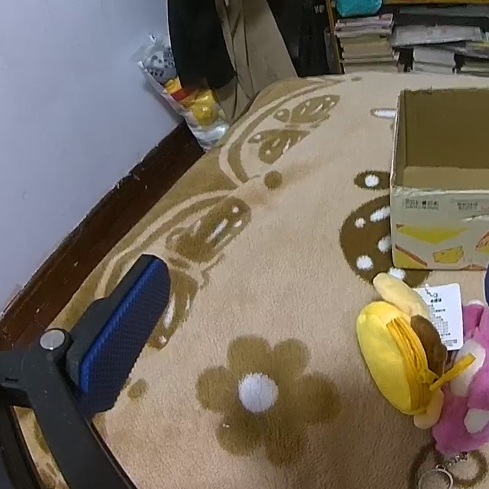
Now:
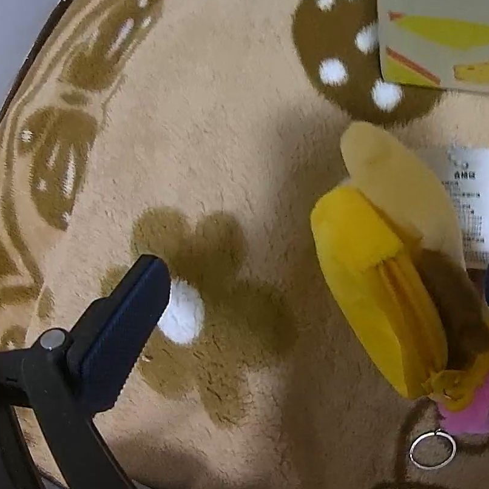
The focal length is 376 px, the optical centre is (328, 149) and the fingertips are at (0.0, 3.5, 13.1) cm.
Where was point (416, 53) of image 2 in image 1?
[411, 247]
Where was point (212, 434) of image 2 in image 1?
[270, 478]
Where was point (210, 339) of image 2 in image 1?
[280, 409]
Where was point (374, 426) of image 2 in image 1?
[391, 469]
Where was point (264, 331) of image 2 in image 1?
[319, 403]
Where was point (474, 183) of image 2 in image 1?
[441, 304]
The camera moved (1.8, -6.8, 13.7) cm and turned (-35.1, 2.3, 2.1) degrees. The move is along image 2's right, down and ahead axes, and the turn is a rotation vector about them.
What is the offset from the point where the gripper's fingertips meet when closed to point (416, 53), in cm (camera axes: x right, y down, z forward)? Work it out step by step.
Same point in image 1: (411, 247)
Lens distortion: too large to triangulate
Depth by eye ≈ 16.5 cm
Right of the camera ≈ 4.1 cm
Down from the camera ≈ -4.4 cm
From the fingertips = (right, down, depth) - fingertips = (4.1, -4.4, 16.5) - (0.0, 3.5, 13.1) = (4.1, -7.9, 3.4) cm
Between the fingers? no
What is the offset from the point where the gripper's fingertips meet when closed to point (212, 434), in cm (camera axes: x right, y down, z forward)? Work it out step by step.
Same point in image 1: (270, 478)
Lens distortion: too large to triangulate
Depth by eye ≈ 15.5 cm
Right of the camera ≈ -6.4 cm
Down from the camera ≈ 15.6 cm
From the fingertips = (right, down, depth) - fingertips = (-6.4, 15.6, 15.5) - (0.0, 3.5, 13.1) = (-6.4, 12.1, 2.4) cm
Between the fingers? no
